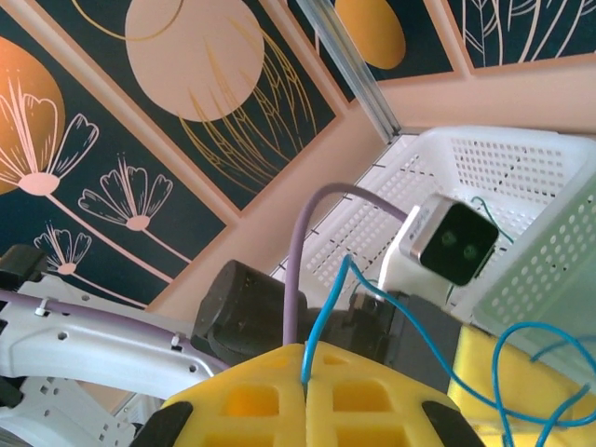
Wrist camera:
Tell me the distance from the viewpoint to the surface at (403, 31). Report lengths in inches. Approximately 25.6 in.
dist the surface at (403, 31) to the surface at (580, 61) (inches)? Approximately 11.3 in.
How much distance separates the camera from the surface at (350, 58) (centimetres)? Approximately 79.3 cm.
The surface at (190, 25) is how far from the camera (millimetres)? Approximately 663 mm.
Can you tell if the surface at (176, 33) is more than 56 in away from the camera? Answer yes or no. No.
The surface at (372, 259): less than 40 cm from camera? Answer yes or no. No.
